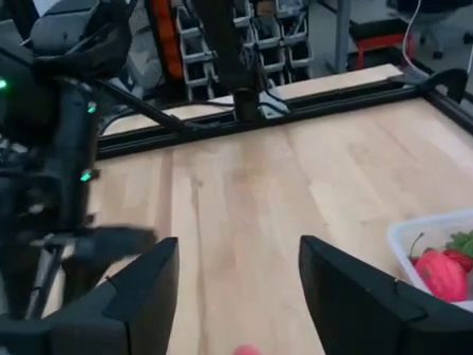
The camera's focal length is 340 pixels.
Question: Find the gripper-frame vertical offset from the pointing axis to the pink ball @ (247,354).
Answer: down by 9.6 inches

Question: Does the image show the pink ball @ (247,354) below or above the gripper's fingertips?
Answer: below

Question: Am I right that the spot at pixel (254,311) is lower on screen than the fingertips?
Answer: yes

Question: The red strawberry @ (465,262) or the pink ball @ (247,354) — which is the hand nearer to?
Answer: the pink ball

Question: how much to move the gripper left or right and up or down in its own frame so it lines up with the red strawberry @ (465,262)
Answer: right by 11.2 inches, down by 6.1 inches

